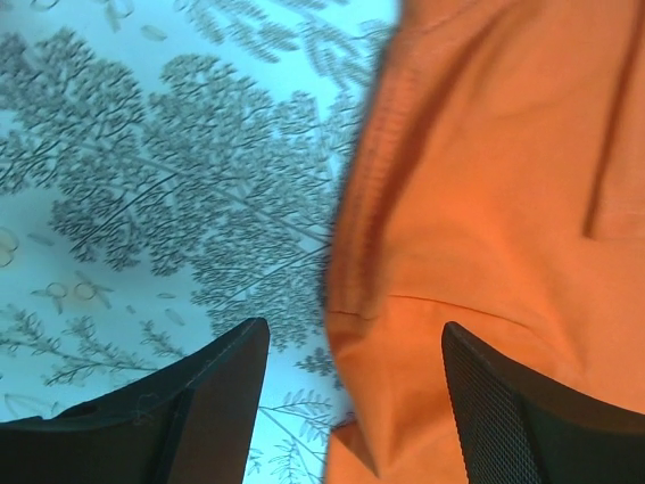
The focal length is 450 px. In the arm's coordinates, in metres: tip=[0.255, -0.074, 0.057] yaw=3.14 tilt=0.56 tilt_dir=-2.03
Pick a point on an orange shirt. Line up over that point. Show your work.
Orange shirt: pixel (512, 171)
Spot straight below the gripper: (327, 288)
Gap right in the image ~ 0.077 m
Gap up in the image ~ 0.045 m
Image right, in the arm's axes = (cos(yaw), sin(yaw)) = (cos(3.14), sin(3.14)) = (-1.000, 0.002)
Image up, in the arm's axes = (-sin(yaw), cos(yaw)) = (-0.002, -1.000)
Move = gap right * image right + gap up * image up = 0.077 * (-1.000, 0.002) + 0.045 * (-0.002, -1.000) = (-0.077, -0.045) m
Goal = tip + move = (0.255, -0.074) + (-0.077, -0.045) = (0.178, -0.119) m
Distance to move = sqrt((-0.077)**2 + (-0.045)**2) = 0.089 m
Already lined up (within 0.02 m)? 0.089 >= 0.02, so no
